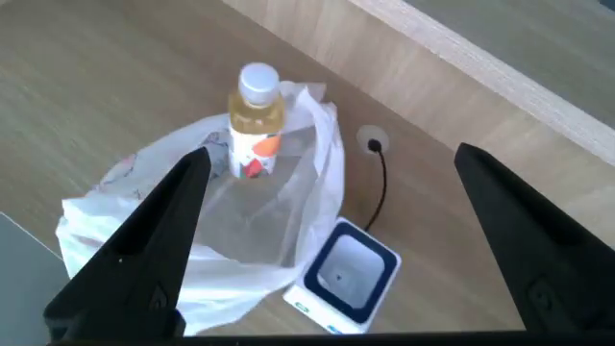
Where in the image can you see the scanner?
(346, 274)

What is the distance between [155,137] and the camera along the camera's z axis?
15.99 inches

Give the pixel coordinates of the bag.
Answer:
(213, 280)

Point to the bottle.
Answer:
[256,120]

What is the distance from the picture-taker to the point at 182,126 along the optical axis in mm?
422

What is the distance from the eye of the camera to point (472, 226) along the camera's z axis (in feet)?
1.520
